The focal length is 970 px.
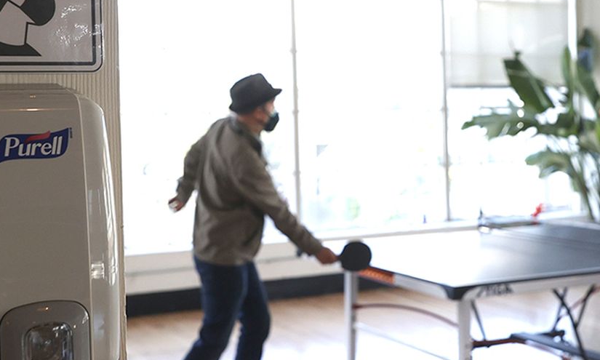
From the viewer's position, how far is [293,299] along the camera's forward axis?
7.61m

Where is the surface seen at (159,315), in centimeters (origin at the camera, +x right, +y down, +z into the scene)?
(-101, 97, 712)

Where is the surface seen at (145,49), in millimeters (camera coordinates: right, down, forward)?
(-1131, -965, 7166)

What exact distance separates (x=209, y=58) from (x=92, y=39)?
606 cm

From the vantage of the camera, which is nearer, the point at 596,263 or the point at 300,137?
the point at 596,263

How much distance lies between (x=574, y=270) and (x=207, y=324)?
1609 millimetres

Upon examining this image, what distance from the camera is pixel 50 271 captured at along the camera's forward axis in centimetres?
126

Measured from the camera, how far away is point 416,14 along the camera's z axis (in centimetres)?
823

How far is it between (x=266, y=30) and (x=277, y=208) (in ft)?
12.7

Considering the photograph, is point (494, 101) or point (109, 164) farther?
point (494, 101)

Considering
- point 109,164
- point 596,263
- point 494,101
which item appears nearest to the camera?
point 109,164

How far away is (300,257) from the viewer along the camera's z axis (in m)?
7.52

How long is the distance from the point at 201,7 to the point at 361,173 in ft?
6.28

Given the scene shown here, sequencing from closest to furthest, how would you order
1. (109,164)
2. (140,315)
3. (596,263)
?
1. (109,164)
2. (596,263)
3. (140,315)

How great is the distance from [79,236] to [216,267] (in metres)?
2.84

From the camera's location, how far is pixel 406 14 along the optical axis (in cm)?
820

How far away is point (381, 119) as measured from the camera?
26.6ft

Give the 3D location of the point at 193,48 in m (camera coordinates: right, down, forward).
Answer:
(-0.80, -1.00, 7.33)

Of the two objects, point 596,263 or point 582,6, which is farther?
point 582,6

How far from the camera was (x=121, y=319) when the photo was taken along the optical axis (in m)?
1.38

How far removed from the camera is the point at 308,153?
782cm

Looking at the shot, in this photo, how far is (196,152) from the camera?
171 inches

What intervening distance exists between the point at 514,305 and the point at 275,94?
3481 mm
